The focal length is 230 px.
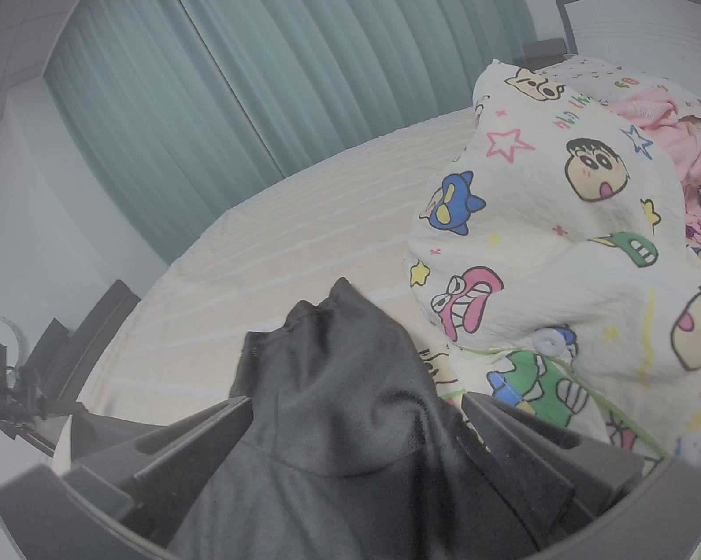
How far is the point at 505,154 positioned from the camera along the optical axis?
98 mm

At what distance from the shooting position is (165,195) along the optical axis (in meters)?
1.448

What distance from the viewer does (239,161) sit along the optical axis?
50.25 inches

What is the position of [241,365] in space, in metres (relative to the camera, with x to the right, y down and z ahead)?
(-0.095, 0.074, 0.180)

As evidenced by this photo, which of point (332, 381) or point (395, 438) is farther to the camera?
point (332, 381)

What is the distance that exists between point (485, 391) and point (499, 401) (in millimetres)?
29

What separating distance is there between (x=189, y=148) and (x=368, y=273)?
67.86 inches

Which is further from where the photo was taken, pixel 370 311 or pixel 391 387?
pixel 370 311

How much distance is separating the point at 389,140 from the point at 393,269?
716mm

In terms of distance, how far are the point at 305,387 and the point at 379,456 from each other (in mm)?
72

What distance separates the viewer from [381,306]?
191 mm

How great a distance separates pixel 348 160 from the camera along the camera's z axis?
734 mm

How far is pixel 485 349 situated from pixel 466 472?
60mm

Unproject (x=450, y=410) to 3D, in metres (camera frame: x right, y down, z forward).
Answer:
(0.047, 0.061, 0.093)

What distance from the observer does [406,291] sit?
7.52 inches

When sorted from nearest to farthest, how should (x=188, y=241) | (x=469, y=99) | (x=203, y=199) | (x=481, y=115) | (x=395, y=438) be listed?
(x=395, y=438), (x=481, y=115), (x=469, y=99), (x=203, y=199), (x=188, y=241)

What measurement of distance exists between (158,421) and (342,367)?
0.261m

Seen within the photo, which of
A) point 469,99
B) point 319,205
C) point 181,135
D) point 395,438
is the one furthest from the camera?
point 181,135

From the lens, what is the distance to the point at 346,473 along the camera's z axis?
91mm

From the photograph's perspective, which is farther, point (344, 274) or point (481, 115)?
point (344, 274)

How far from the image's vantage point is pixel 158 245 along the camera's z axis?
1.795 m

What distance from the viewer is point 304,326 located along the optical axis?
182 millimetres

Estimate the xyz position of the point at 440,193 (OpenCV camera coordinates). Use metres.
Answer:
(0.063, -0.061, 0.149)
